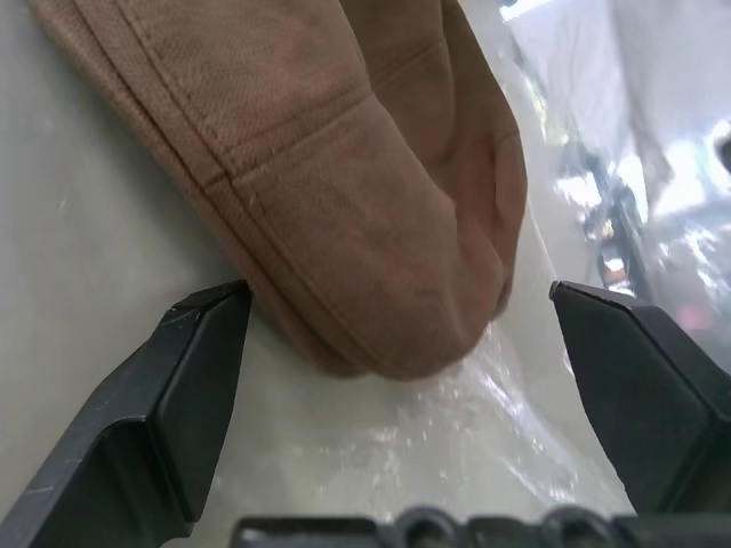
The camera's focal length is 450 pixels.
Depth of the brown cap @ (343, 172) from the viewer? 8.9cm.
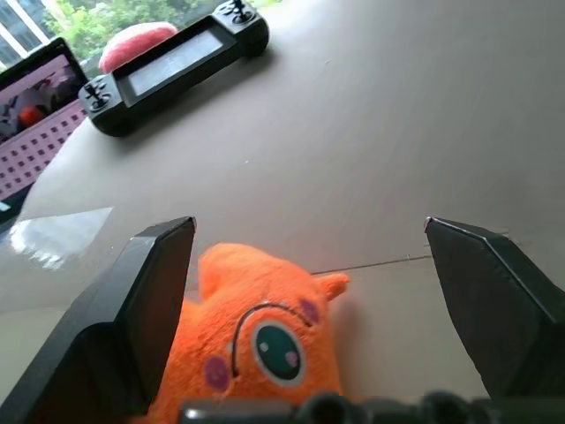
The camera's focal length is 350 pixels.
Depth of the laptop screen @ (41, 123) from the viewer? 54.4cm.
